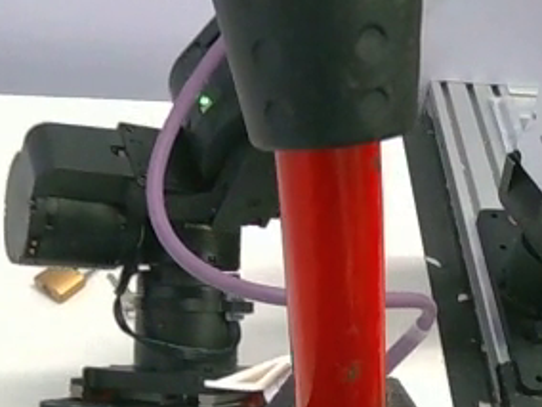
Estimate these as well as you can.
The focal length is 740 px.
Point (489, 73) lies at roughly 844mm from the camera.
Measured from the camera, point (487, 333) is 592mm away.
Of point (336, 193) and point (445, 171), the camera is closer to point (336, 193).
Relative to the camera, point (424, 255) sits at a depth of 658mm.
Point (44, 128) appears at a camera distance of 370mm.
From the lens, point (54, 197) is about 362mm away.
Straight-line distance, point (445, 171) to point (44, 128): 478mm.
